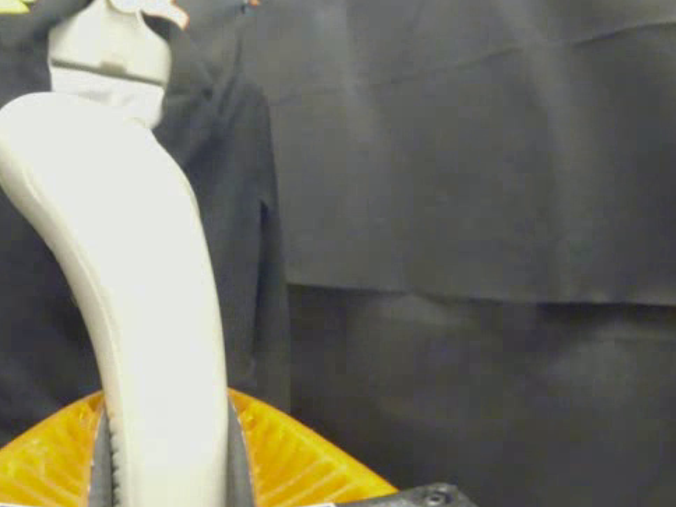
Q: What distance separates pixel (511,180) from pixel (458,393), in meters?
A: about 0.254 meters
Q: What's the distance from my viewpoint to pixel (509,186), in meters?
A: about 0.411 meters
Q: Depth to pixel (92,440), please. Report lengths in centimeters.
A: about 9.6 centimeters
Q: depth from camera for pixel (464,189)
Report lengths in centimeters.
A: about 44.1 centimeters
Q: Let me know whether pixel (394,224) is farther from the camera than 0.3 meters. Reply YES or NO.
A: YES
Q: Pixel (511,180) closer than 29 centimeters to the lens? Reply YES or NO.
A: NO
